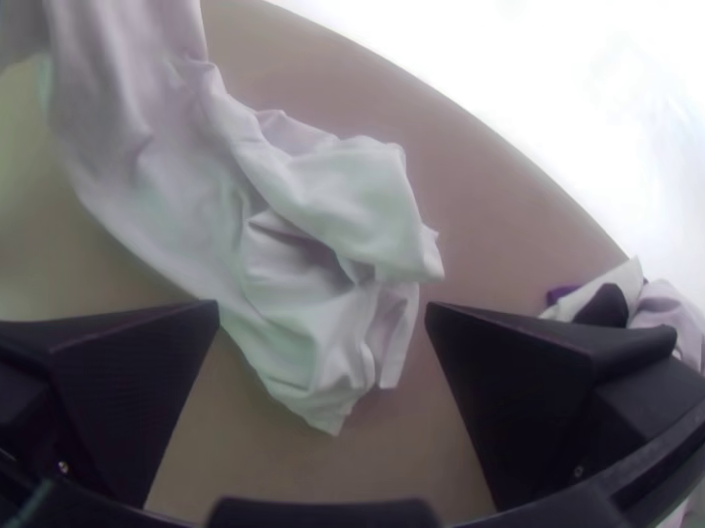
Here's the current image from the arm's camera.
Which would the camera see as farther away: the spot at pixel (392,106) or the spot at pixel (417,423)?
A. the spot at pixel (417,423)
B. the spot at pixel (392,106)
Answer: B
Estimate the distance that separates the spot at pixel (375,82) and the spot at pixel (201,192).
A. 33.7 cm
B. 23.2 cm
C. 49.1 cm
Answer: B
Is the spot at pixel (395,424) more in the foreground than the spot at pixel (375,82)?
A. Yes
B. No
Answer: A
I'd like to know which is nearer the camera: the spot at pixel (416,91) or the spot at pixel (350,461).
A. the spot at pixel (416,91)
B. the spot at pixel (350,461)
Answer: B
